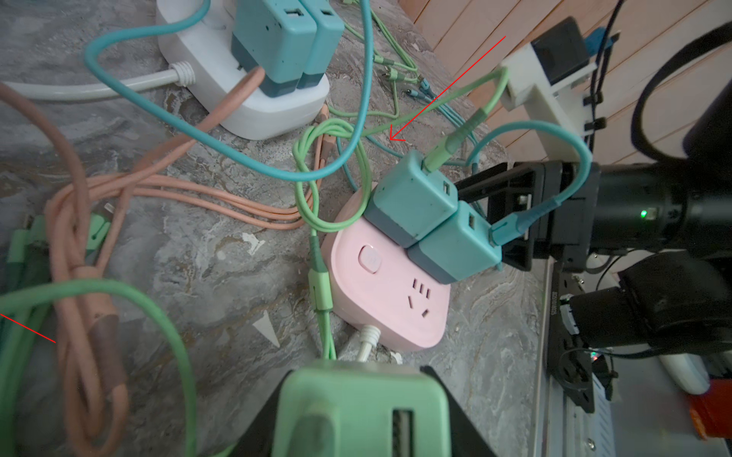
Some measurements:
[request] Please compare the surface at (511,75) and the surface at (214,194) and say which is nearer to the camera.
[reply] surface at (214,194)
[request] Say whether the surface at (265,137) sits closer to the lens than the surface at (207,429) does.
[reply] No.
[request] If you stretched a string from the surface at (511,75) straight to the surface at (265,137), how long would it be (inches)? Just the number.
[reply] 6.9
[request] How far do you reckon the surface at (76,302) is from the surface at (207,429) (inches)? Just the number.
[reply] 2.8
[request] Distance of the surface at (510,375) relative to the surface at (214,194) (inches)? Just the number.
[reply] 11.3
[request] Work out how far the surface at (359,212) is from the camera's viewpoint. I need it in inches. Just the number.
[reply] 6.4
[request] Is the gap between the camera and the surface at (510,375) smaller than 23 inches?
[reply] Yes.
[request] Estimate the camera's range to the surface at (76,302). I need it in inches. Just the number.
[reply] 3.6
